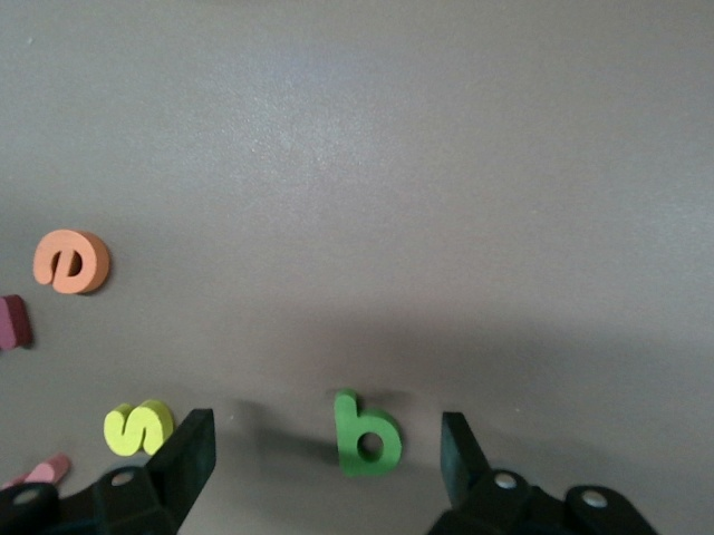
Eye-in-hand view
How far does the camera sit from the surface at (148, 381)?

0.177m

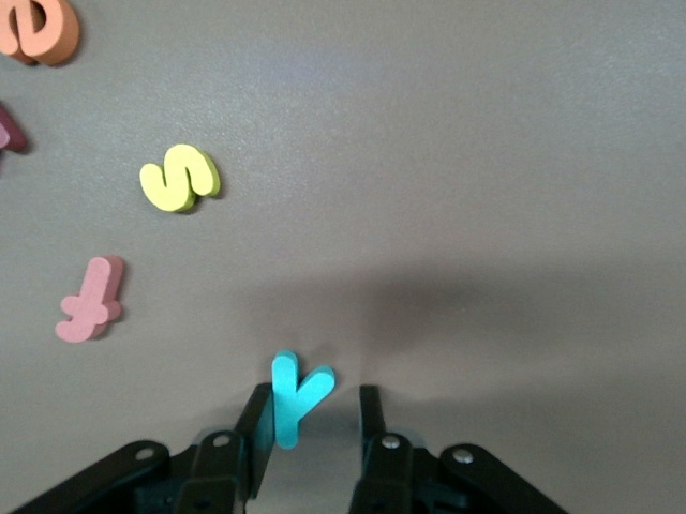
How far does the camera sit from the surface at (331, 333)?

0.155m

